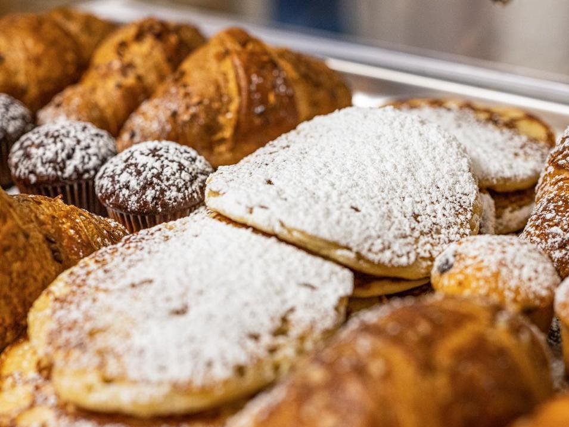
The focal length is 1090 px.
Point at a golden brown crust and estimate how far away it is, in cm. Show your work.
Position in the image: (235, 99)
Edges: (124, 126), (338, 75)
Size in pixels = √((338 − 124)² + (126 − 75)²) = 220 px
Physical size ≈ 10.8 cm
Depth = focal length × physical size ÷ size in pixels = 1090 × 10.8 ÷ 220 = 53.5 cm
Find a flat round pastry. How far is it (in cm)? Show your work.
Position in the image: (185, 318)
Edges: (36, 346), (351, 283)
Size in pixels = √((351 − 36)² + (346 − 283)²) = 321 px
Physical size ≈ 10.8 cm
Depth = focal length × physical size ÷ size in pixels = 1090 × 10.8 ÷ 321 = 36.7 cm
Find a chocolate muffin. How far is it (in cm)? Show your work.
Position in the image: (152, 183)
Edges: (99, 197), (212, 169)
Size in pixels = √((212 − 99)² + (197 − 169)²) = 116 px
Physical size ≈ 5.1 cm
Depth = focal length × physical size ÷ size in pixels = 1090 × 5.1 ÷ 116 = 47.9 cm
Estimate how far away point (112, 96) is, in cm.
58.0
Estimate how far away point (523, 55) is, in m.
0.692
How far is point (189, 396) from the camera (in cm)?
34.1
